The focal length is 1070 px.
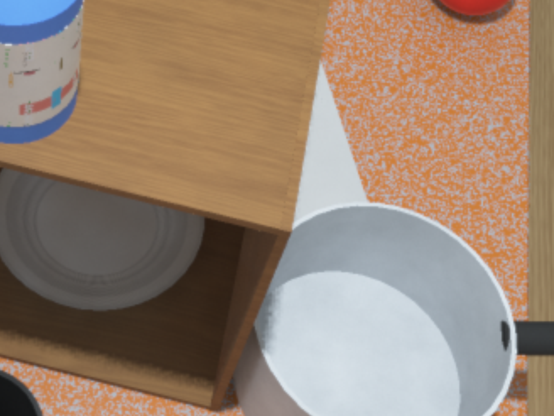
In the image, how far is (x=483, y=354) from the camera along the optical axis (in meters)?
0.749

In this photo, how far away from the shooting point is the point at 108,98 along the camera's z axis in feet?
1.815

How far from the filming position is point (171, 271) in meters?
0.764

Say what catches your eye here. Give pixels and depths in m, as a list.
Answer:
- bottle (12, 17): 0.449 m
- pot (412, 347): 0.794 m

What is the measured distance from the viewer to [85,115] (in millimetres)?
545
